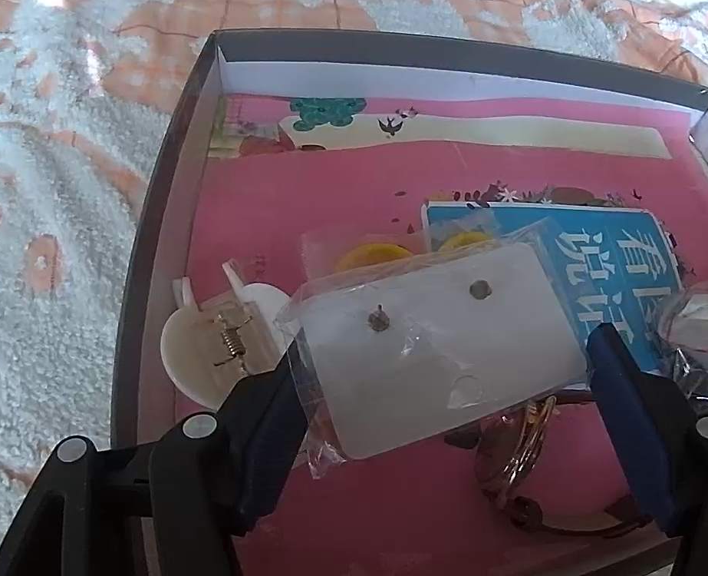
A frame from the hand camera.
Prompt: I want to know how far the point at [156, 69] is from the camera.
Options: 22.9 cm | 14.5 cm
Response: 22.9 cm

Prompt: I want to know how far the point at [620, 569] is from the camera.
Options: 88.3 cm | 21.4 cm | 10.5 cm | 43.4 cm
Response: 10.5 cm

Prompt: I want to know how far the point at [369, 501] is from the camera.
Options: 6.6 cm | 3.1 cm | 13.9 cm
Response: 13.9 cm

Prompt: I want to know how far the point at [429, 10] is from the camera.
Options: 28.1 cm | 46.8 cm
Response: 28.1 cm

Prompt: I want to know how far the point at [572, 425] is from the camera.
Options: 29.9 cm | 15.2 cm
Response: 15.2 cm

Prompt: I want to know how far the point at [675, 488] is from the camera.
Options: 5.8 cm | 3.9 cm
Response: 5.8 cm

